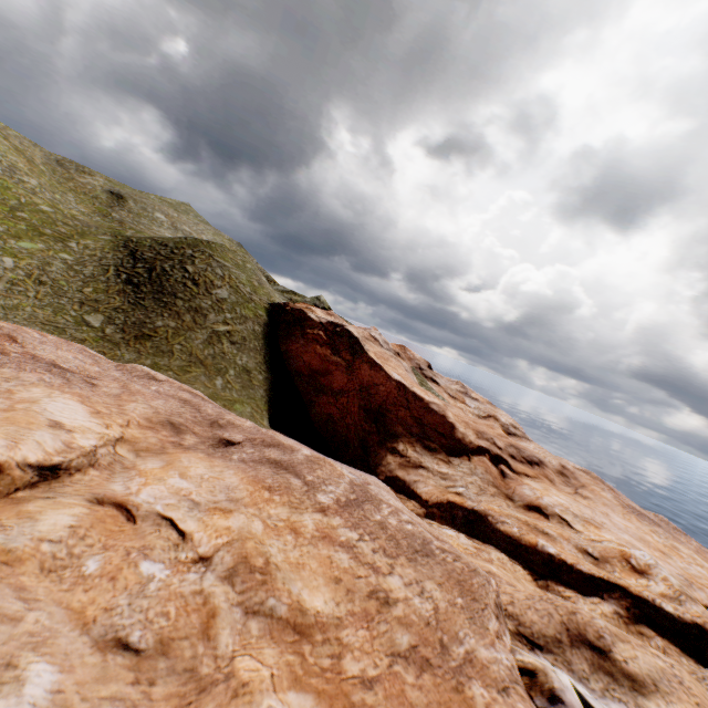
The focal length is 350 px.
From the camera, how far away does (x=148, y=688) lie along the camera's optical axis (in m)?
8.50

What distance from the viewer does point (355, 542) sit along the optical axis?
1466 centimetres

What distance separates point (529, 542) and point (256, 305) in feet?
100

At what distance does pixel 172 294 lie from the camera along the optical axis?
30.6 m

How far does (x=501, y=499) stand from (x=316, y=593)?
22.3 meters

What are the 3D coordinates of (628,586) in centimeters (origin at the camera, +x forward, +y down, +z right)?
(2075, 1365, 1611)

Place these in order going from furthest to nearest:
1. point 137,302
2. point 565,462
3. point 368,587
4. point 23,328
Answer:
point 565,462
point 137,302
point 23,328
point 368,587

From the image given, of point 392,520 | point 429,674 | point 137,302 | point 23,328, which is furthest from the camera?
point 137,302

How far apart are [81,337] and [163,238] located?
18.3 meters

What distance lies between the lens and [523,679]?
36.9 ft

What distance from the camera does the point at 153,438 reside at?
56.2ft

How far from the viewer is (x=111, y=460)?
15.0 meters

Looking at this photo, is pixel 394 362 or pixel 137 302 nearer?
pixel 137 302

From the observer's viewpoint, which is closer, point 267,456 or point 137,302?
point 267,456

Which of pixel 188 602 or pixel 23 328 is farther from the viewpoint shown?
pixel 23 328

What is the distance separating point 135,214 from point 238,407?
46935 millimetres

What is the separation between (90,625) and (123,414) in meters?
9.88

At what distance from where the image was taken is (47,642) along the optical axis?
8.57 m

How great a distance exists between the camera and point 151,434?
56.7 ft

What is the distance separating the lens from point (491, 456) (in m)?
33.1

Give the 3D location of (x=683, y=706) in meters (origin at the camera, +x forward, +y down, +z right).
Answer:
(12.33, 12.27, 11.46)

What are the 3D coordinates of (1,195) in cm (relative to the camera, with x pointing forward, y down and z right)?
(3366, -1509, -3350)

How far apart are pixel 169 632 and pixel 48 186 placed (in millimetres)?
56183
